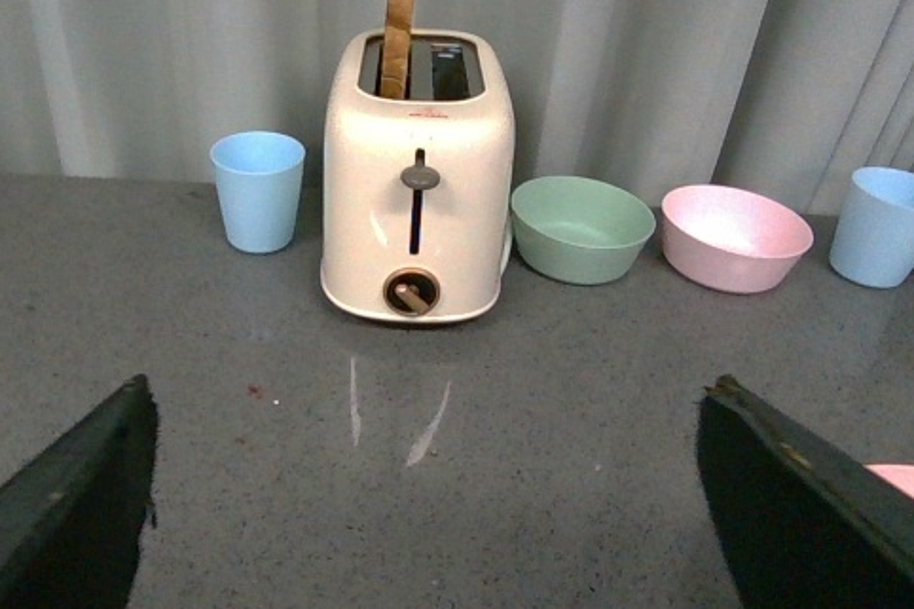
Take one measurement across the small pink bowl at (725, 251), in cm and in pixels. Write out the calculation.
Physical span ≈ 11.0 cm
Opposite edges: (663, 226), (801, 254)
Apparent span = √((801 − 663)² + (254 − 226)²) = 141 px
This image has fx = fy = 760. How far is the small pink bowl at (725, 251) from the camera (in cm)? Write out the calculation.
Depth = focal length × physical span / apparent span = 760 × 11.0 / 141 = 59.3 cm
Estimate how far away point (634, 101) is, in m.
0.695
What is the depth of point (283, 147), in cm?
65.8
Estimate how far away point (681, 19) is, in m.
0.633
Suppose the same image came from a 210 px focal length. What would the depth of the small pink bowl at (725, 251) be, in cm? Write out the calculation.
Depth = focal length × physical span / apparent span = 210 × 11.0 / 141 = 16.4 cm
